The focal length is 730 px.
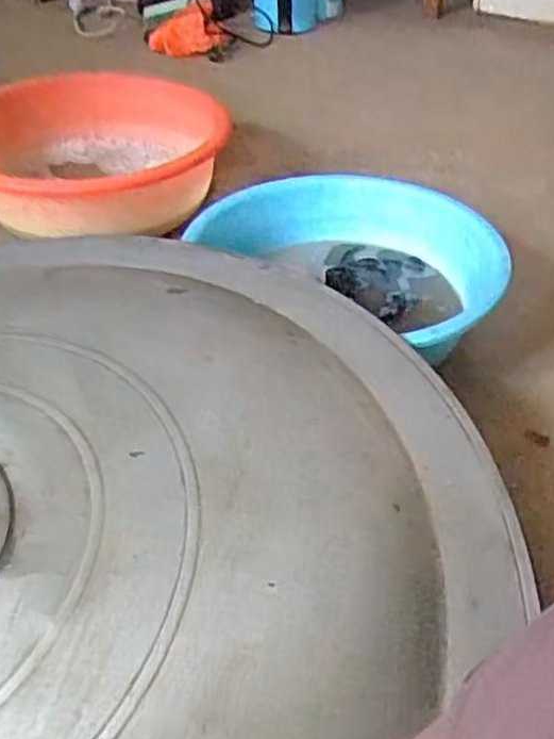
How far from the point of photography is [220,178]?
107.8cm

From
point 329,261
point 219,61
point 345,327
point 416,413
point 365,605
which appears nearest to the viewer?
point 365,605

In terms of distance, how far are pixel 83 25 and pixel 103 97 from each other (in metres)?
0.77

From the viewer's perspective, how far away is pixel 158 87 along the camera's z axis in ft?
3.66

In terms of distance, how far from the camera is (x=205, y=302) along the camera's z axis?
66.3cm

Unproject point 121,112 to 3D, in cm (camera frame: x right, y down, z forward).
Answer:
(-23.8, -39.9, 116.8)

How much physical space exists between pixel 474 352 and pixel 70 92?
2.446 ft

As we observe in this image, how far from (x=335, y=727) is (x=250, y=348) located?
0.982 feet

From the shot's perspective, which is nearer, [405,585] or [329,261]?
[405,585]

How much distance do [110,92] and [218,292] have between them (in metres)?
0.60

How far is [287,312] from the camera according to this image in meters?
0.69

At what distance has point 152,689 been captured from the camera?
1.321ft

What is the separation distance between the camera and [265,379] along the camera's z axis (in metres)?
0.57

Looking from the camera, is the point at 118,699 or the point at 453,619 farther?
the point at 453,619

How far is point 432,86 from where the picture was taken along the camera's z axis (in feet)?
5.16

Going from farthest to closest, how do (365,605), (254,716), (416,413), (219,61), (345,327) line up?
(219,61) > (345,327) > (416,413) > (365,605) > (254,716)

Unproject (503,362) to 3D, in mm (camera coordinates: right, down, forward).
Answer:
(260, -8, 815)

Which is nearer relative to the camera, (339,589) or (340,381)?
(339,589)

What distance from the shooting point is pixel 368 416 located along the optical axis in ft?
1.86

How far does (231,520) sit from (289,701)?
11.8cm

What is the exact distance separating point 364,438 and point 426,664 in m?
0.17

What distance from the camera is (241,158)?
3.634ft

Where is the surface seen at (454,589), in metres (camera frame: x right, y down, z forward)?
(0.118, 0.146, 0.475)
